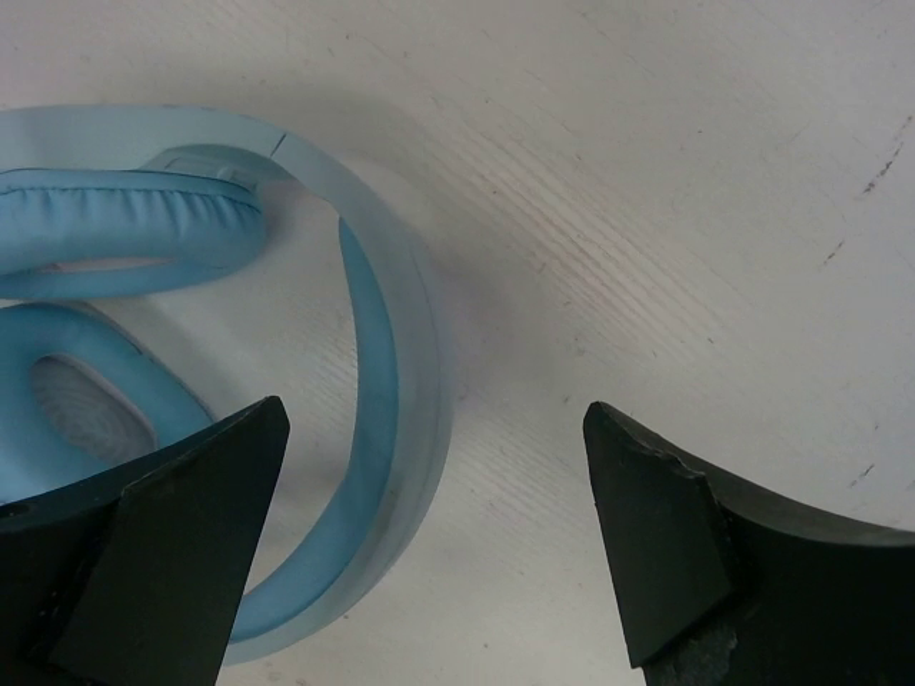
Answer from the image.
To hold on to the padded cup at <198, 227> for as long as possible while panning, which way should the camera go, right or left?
Left
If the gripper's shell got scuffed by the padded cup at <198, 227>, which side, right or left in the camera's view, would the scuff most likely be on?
Left
